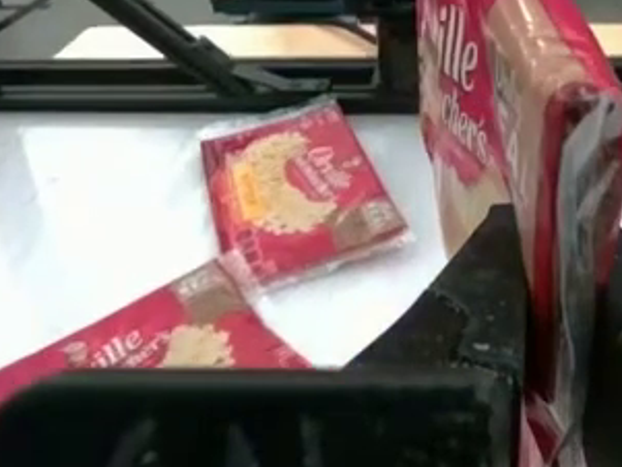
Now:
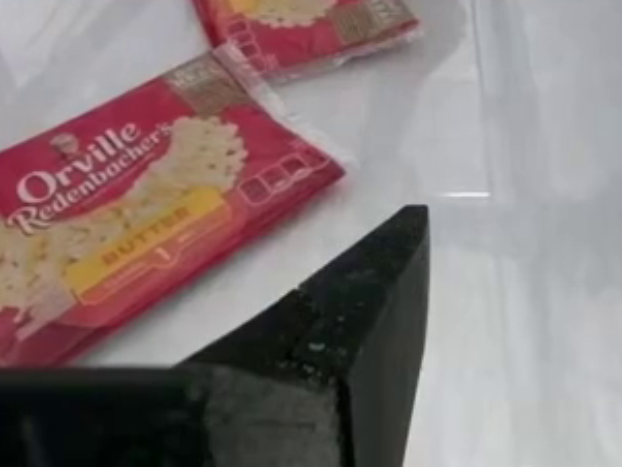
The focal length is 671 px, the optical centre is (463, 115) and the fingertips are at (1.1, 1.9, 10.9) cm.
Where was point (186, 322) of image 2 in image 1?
out of view
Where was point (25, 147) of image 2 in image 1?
[41, 355]
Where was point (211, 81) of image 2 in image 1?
[213, 289]
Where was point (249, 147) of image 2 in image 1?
[236, 356]
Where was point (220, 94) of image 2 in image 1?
[218, 301]
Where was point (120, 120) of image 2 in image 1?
[127, 329]
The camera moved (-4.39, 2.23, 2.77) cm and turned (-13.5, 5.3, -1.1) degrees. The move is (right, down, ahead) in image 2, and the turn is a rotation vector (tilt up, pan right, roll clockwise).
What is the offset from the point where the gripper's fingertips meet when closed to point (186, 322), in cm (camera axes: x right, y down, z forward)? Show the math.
Match in image 1: out of view, so can't triangulate
Depth by eye ≈ 24.5 cm
Right of the camera = (x − centre x) × depth ÷ focal length = (186 − 463) × 24.5 ÷ 671 = -10.1 cm
Down from the camera = (y − centre y) × depth ÷ focal length = (322 − 115) × 24.5 ÷ 671 = 7.6 cm
Offset = (right, down, depth) − fingertips = (-10.1, 7.6, 24.5) − (1.1, 1.9, 10.9) = (-11.2, 5.7, 13.6) cm
Would the fingertips close on that exact spot? no
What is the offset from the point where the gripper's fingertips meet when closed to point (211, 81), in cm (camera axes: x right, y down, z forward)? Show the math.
Match in image 1: (213, 289)
Lens distortion: small
Corrected for the turn = (213, 289) rotated by (13.5, -5.3, 1.1) degrees = (147, 125)
Shift in x = 147 − 211 = -64 px
Pixels from centre = 147 − 463 = -316 px
Depth = (focal length × move right − pixels from centre × move ahead) ÷ shift = (671 × (-4.39) − (-316) × 2.77) ÷ (-64) = (-2945.69 − (-875.32)) ÷ (-64) = -2070.37 ÷ (-64) = 32.3 cm
Right of the camera = (x − centre x) × depth ÷ focal length = (211 − 463) × 32.3 ÷ 671 = -12.1 cm
Down from the camera = (y − centre y) × depth ÷ focal length = (81 − 115) × 32.3 ÷ 671 = -1.6 cm
Offset = (right, down, depth) − fingertips = (-12.1, -1.6, 32.3) − (1.1, 1.9, 10.9) = (-13.2, -3.5, 21.4) cm
Would the fingertips close on that exact spot? no
